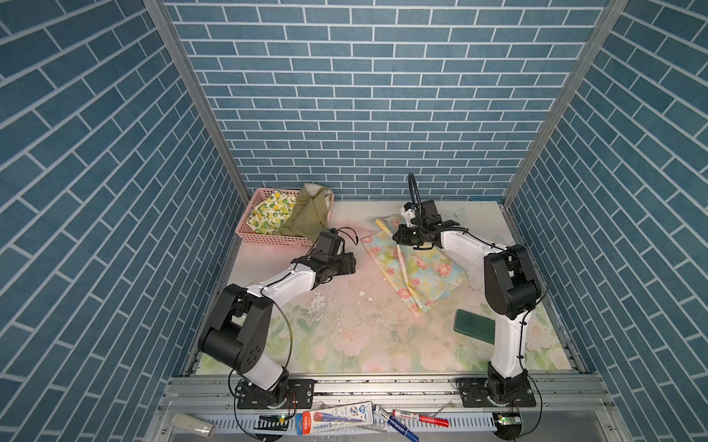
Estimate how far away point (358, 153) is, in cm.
108.5
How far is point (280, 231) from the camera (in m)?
1.020
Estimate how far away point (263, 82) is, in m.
0.875
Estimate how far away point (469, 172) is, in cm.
116.2
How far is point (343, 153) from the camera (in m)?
1.085
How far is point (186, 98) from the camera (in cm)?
86.1
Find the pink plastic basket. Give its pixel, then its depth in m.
(288, 217), 1.147 m
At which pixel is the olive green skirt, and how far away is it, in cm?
(309, 217), 107.5 cm
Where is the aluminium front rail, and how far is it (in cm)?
(579, 410), 77.6 cm
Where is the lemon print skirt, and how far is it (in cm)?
(264, 213), 114.7 cm
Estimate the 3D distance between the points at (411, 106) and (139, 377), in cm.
109.5
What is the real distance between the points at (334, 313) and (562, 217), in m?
0.840
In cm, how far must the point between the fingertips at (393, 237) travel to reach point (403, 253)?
7.0
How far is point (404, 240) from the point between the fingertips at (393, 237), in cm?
10.6
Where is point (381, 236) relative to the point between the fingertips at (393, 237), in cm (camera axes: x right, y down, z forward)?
-3.8, -0.1, 10.8
